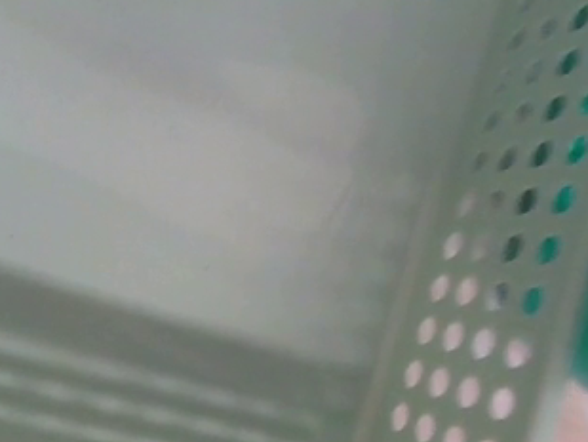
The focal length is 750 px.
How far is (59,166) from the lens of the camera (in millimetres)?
227

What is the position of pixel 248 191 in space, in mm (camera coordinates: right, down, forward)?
(-14, -9, 245)

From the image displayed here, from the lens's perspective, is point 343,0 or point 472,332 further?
point 343,0

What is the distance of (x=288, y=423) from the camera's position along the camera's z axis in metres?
0.247

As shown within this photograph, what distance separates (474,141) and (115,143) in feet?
0.385

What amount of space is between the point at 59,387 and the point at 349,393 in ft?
0.309

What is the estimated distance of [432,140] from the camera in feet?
0.872

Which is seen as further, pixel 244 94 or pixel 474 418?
pixel 244 94

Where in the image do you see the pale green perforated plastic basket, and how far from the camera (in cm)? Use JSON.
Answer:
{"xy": [470, 364], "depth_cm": 21.2}

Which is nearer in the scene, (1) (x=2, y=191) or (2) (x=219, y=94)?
(1) (x=2, y=191)

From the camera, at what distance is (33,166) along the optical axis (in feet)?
0.738

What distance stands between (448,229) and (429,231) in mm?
13

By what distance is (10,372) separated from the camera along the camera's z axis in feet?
0.725

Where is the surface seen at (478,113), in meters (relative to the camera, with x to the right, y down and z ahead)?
(0.064, -0.037, 0.260)

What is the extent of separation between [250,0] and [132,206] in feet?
0.249

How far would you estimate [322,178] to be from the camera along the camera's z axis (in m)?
0.253

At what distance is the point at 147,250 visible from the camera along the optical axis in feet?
0.770

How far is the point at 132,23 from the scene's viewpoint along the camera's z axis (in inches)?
9.27
